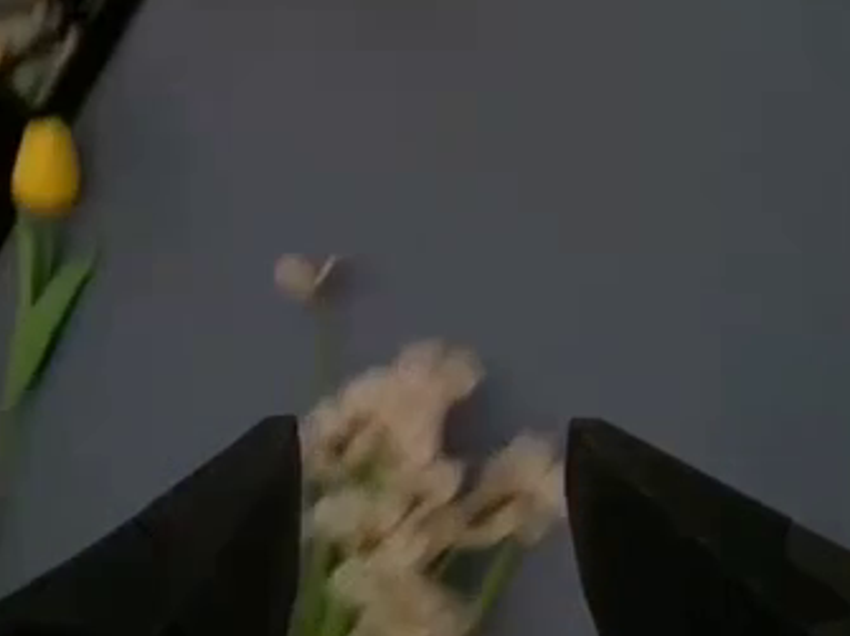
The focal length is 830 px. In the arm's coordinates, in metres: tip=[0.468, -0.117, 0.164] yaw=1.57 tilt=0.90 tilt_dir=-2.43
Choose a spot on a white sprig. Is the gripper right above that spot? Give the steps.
White sprig: pixel (404, 520)
Spot straight below the gripper: (774, 495)
Gap right in the image ≈ -0.100 m
Gap up in the image ≈ -0.006 m
Image right, in the arm's axes = (cos(yaw), sin(yaw)) = (cos(1.57), sin(1.57)) = (0.001, 1.000)
Image up, in the arm's axes = (-sin(yaw), cos(yaw)) = (-1.000, 0.001)
Move = gap right × image right + gap up × image up = -0.100 × (0.001, 1.000) + (-0.006) × (-1.000, 0.001) = (0.006, -0.100) m
Target = tip + move = (0.468, -0.117) + (0.006, -0.100) = (0.474, -0.217) m
Length of the move = √(0.006² + (-0.100)²) = 0.100 m
Lined up (within 0.02 m)? 0.100 ≥ 0.02, so no
